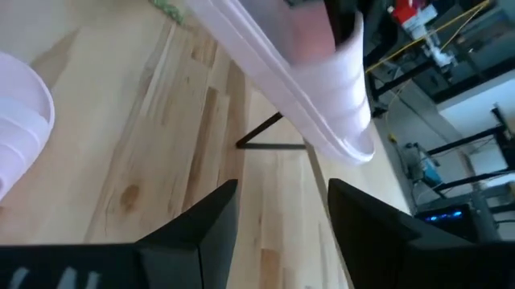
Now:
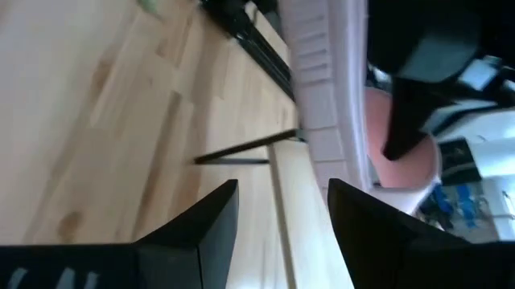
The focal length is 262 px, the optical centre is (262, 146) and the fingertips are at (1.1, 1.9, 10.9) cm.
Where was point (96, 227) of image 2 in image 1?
[152, 198]
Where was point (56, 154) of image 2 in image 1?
[116, 139]
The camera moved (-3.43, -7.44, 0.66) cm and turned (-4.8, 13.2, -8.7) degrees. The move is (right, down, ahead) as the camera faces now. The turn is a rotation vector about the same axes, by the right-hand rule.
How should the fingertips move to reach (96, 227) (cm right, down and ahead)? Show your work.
In image 1: (152, 198)
Lens distortion: small
Without the rotation = (152, 198) rotated by (4.8, -13.2, 8.7) degrees = (68, 157)
Shift in y = 157 - 227 = -70 px
Pixels from centre = 157 - 146 = 11 px
Depth = (focal length * move down - pixels from centre * move ahead) / shift = (262 * (-7.44) - 11 * 0.66) / (-70) = (-1949.28 - 7.26) / (-70) = -1956.54 / (-70) = 28.0 cm
Right of the camera ≈ -17.9 cm
Down from the camera ≈ 8.8 cm
From the fingertips = (right, down, depth) - fingertips = (-17.9, 8.8, 28.0) - (1.1, 1.9, 10.9) = (-19.0, 6.9, 17.1) cm
Is that point where the fingertips would close? no
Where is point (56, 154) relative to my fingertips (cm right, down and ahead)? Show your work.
In image 1: (116, 139)
Lens distortion: small
Without the rotation = (116, 139) rotated by (4.8, -13.2, 8.7) degrees = (27, 82)
Shift in y = 82 - 154 = -72 px
Pixels from centre = 82 - 146 = -64 px
Depth = (focal length * move down - pixels from centre * move ahead) / shift = (262 * (-7.44) - (-64) * 0.66) / (-72) = (-1949.28 - (-42.24)) / (-72) = -1907.04 / (-72) = 26.5 cm
Right of the camera ≈ -21.1 cm
Down from the camera ≈ 0.9 cm
From the fingertips = (right, down, depth) - fingertips = (-21.1, 0.9, 26.5) - (1.1, 1.9, 10.9) = (-22.2, -1.0, 15.6) cm
Is that point where the fingertips would close? no
